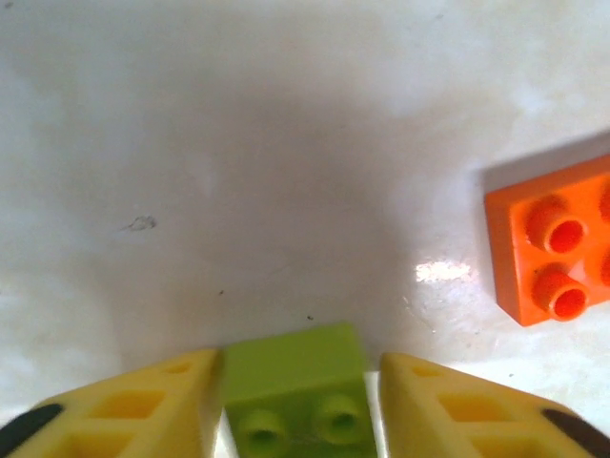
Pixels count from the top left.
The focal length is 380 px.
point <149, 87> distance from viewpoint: 0.07 meters.
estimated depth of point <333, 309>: 0.09 meters.
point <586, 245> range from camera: 0.08 meters.
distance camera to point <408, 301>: 0.09 meters.
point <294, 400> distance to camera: 0.08 meters.
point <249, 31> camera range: 0.07 meters.
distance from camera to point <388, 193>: 0.08 meters.
